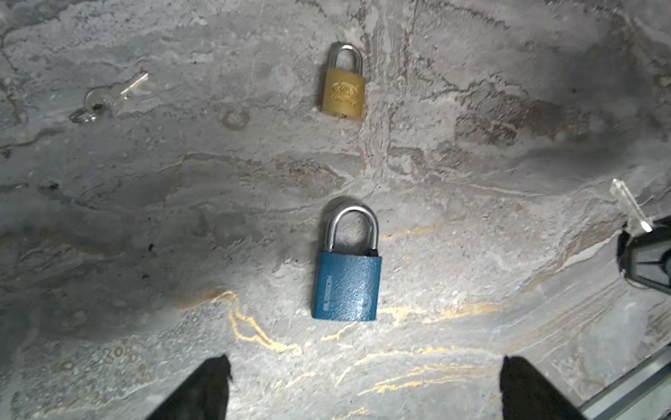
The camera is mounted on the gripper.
Less than 39 centimetres from the camera: is that where point <204, 14> is? True or false? true
Tell me: the marble tabletop seen at <579, 51> or the blue padlock seen at <345, 284>, which is nearer the camera? blue padlock
Depth check: which is nearer the camera, point <620, 226> or point <319, 370>? point <319, 370>
